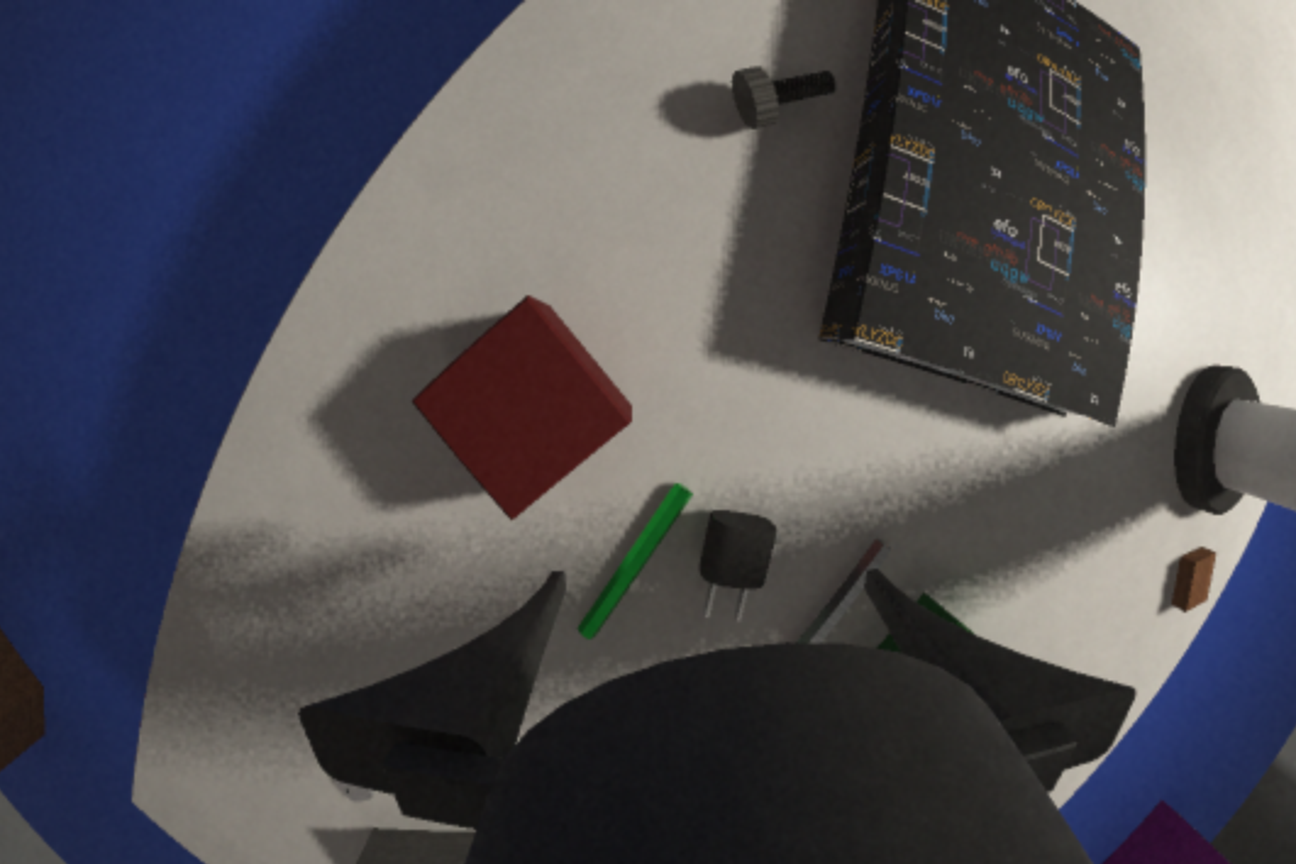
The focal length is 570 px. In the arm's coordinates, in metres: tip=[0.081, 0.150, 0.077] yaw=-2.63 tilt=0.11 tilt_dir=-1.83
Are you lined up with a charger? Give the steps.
Charger: at (735, 555)
Spot straight below the gripper: (680, 481)
Error right in the picture ≈ 0.019 m
Error up in the picture ≈ -0.022 m
Picture right, in the arm's axes = (cos(yaw), sin(yaw)) = (cos(-2.63), sin(-2.63)) = (-0.872, -0.490)
Picture up, in the arm's axes = (-sin(yaw), cos(yaw)) = (0.490, -0.872)
Move = error right * picture right + error up * picture up = 0.019 * (-0.872, -0.490) + (-0.022) * (0.490, -0.872) = (-0.027, 0.010) m
New position = tip + move = (0.081, 0.150) + (-0.027, 0.010) = (0.054, 0.160) m
Distance to move = sqrt((-0.027)^2 + 0.010^2) = 0.029 m
Lined up (within 0.02 m)? 0.029 >= 0.02, so no
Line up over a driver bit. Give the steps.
Driver bit: at (635, 560)
Spot straight below the gripper: (680, 481)
Error right in the picture ≈ -0.018 m
Error up in the picture ≈ -0.029 m
Picture right, in the arm's axes = (cos(yaw), sin(yaw)) = (cos(-2.63), sin(-2.63)) = (-0.872, -0.490)
Picture up, in the arm's axes = (-sin(yaw), cos(yaw)) = (0.490, -0.872)
Move = error right * picture right + error up * picture up = -0.018 * (-0.872, -0.490) + (-0.029) * (0.490, -0.872) = (0.001, 0.034) m
New position = tip + move = (0.081, 0.150) + (0.001, 0.034) = (0.082, 0.184) m
Distance to move = sqrt(0.001^2 + 0.034^2) = 0.034 m
Lined up to begin with (within 0.02 m)? 0.034 >= 0.02, so no
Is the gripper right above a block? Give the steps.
Block: at (523, 406)
Spot straight below the gripper: (680, 481)
Error right in the picture ≈ -0.050 m
Error up in the picture ≈ 0.035 m
Picture right, in the arm's axes = (cos(yaw), sin(yaw)) = (cos(-2.63), sin(-2.63)) = (-0.872, -0.490)
Picture up, in the arm's axes = (-sin(yaw), cos(yaw)) = (0.490, -0.872)
Move = error right * picture right + error up * picture up = -0.050 * (-0.872, -0.490) + 0.035 * (0.490, -0.872) = (0.061, -0.006) m
New position = tip + move = (0.081, 0.150) + (0.061, -0.006) = (0.142, 0.144) m
Distance to move = sqrt(0.061^2 + (-0.006)^2) = 0.061 m
Lined up (within 0.02 m)? 0.061 >= 0.02, so no
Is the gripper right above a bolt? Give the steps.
Bolt: at (765, 96)
Spot straight below the gripper: (680, 481)
Error right in the picture ≈ 0.029 m
Error up in the picture ≈ 0.143 m
Picture right, in the arm's axes = (cos(yaw), sin(yaw)) = (cos(-2.63), sin(-2.63)) = (-0.872, -0.490)
Picture up, in the arm's axes = (-sin(yaw), cos(yaw)) = (0.490, -0.872)
Move = error right * picture right + error up * picture up = 0.029 * (-0.872, -0.490) + 0.143 * (0.490, -0.872) = (0.045, -0.139) m
New position = tip + move = (0.081, 0.150) + (0.045, -0.139) = (0.126, 0.011) m
Distance to move = sqrt(0.045^2 + (-0.139)^2) = 0.146 m
Lined up (within 0.02 m)? 0.146 >= 0.02, so no
